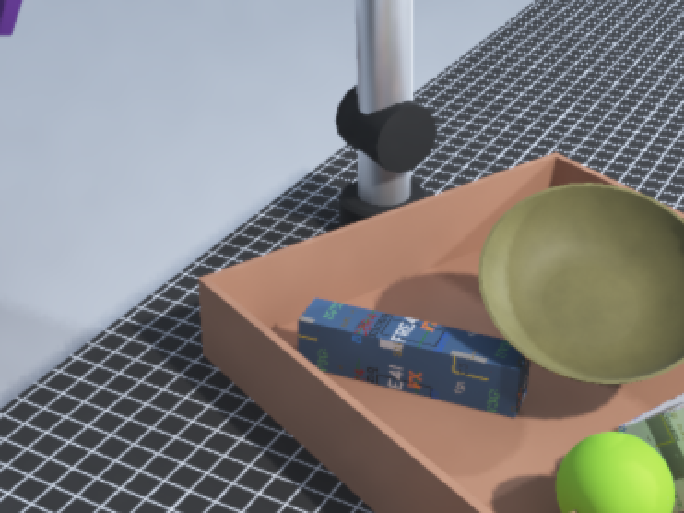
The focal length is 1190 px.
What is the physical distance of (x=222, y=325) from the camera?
94.4 centimetres

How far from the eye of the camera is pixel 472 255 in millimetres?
1132

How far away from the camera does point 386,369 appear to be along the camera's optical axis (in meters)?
0.941

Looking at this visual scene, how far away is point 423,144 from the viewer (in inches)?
44.23

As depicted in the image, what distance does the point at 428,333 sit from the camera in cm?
93.4

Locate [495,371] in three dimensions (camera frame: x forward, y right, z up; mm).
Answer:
(902, 115, -87)

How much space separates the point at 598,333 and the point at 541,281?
62 millimetres

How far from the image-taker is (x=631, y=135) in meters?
1.376

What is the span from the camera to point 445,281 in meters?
1.091

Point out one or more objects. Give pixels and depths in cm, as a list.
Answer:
- bowl (600,283): 96.0 cm
- box (413,357): 92.4 cm

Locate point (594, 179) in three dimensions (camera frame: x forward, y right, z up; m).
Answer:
(1.119, 0.235, 0.071)

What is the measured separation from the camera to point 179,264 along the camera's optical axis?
110.29 inches

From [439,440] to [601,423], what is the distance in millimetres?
126
